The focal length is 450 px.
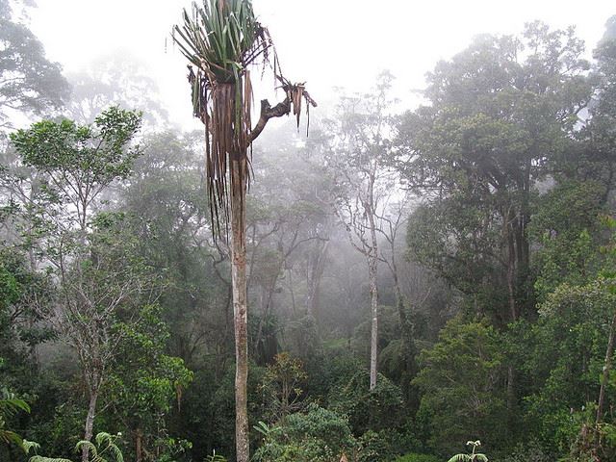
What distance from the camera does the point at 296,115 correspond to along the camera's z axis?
4258mm

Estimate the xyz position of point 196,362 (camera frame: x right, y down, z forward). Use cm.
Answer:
(-343, 405, 1393)

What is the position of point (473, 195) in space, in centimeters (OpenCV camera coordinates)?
(444, -95, 1216)

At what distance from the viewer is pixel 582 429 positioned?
5250 mm

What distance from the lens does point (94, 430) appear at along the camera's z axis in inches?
317

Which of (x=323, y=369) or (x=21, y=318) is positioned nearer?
(x=21, y=318)

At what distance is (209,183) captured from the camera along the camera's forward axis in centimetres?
432

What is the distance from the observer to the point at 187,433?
1248 centimetres

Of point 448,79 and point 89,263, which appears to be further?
point 448,79

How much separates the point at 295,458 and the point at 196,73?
478 centimetres

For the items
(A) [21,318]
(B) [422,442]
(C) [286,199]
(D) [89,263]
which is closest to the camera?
(D) [89,263]

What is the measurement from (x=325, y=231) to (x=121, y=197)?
1009 centimetres

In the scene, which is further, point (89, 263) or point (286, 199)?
point (286, 199)

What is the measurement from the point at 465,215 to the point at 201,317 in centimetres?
821

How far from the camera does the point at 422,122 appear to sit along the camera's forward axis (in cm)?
1335

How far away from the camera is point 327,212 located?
20828 mm

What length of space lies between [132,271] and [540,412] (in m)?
7.95

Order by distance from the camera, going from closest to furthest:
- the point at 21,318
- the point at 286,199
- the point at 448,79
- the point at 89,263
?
1. the point at 89,263
2. the point at 21,318
3. the point at 448,79
4. the point at 286,199

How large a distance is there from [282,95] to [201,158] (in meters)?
12.3

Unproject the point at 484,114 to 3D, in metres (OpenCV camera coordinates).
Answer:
(4.77, -3.16, 12.21)

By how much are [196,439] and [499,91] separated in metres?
12.7

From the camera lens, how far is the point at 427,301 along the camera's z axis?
17.4 metres

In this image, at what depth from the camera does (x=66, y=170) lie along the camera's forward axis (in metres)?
7.22
